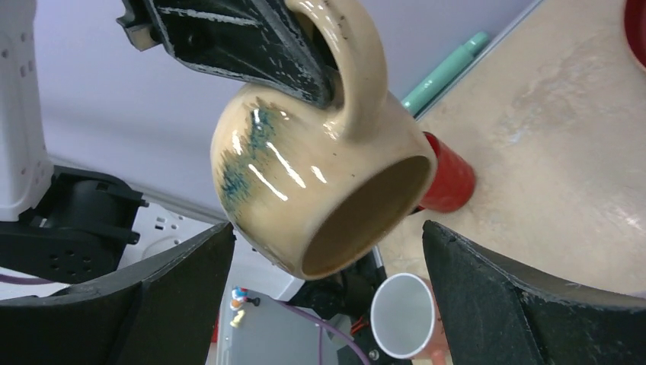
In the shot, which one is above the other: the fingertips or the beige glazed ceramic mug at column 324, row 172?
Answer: the beige glazed ceramic mug at column 324, row 172
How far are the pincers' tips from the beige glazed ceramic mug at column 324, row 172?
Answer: approx. 4.2 cm
